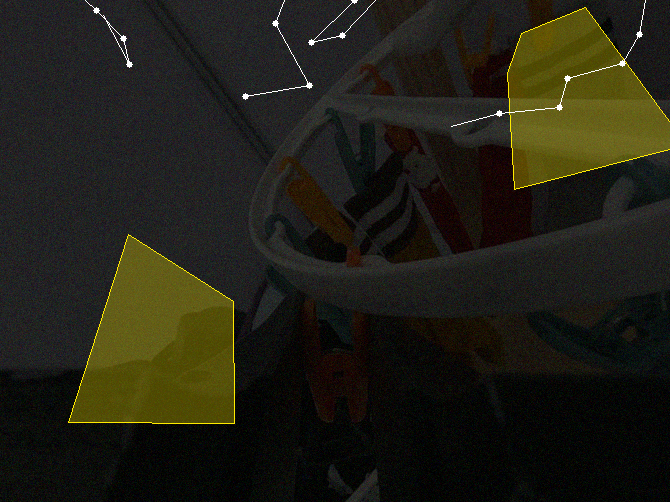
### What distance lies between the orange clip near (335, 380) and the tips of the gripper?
2.9 cm.

